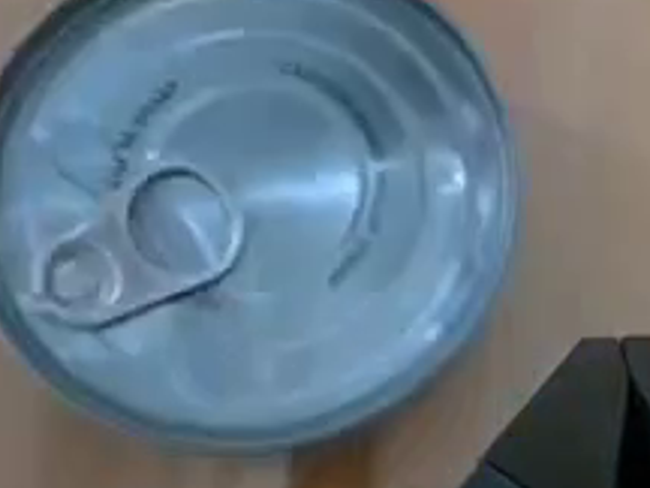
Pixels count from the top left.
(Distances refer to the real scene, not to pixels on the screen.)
Q: How far from pixel column 609, row 37 is pixel column 212, row 323?
A: Best guess: 10.3 centimetres.
Q: Estimate depth: pixel column 501, row 393.
A: About 18.3 centimetres from the camera.
Q: Is pixel column 13, row 91 nearer the camera than pixel column 576, row 4, or is it the reverse?
A: Pixel column 13, row 91.
Q: Tell me how far into the scene pixel column 212, row 323 sits, measured from the camera.
A: I'd estimate 16.2 centimetres.
